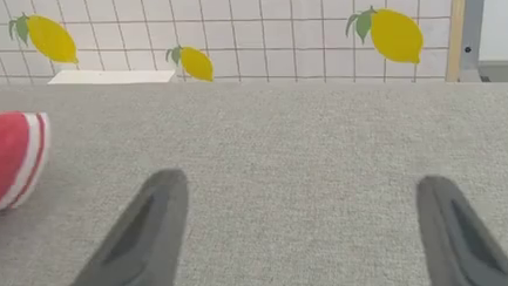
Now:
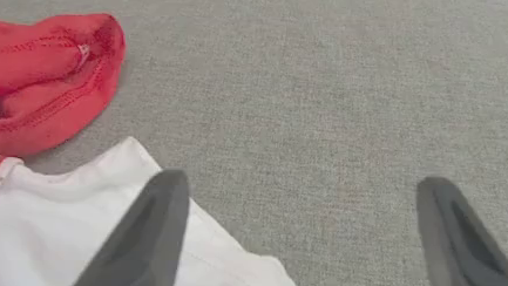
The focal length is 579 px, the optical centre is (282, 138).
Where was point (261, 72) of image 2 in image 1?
[359, 168]
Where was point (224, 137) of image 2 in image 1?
[334, 231]
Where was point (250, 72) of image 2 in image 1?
[349, 169]
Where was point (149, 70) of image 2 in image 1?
[256, 174]
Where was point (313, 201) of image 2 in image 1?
out of view
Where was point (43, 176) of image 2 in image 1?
hidden
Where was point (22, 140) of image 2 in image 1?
hidden
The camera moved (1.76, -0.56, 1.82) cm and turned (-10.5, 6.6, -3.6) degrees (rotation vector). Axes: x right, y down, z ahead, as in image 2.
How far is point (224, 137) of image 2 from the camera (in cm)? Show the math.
In image 1: (334, 231)
Lens distortion: small
Corrected for the turn = (334, 231) rotated by (10.5, -6.6, 3.6) degrees = (264, 125)
Disparity in x = 264 − 224 = 40 px
Pixels from centre = 264 − 282 = -18 px
Depth = (focal length × move right − pixels from centre × move ahead) ÷ disparity = (579 × 1.76 − (-18) × 1.82) ÷ 40 = (1019.04 − (-32.76)) ÷ 40 = 1051.8 ÷ 40 = 26.3 cm
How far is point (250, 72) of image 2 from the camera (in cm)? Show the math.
In image 1: (349, 169)
Lens distortion: small
Corrected for the turn = (349, 169) rotated by (10.5, -6.6, 3.6) degrees = (283, 65)
Disparity in x = 283 − 250 = 33 px
Pixels from centre = 283 − 282 = 1 px
Depth = (focal length × move right − pixels from centre × move ahead) ÷ disparity = (579 × 1.76 − 1 × 1.82) ÷ 33 = (1019.04 − 1.82) ÷ 33 = 1017.22 ÷ 33 = 30.8 cm
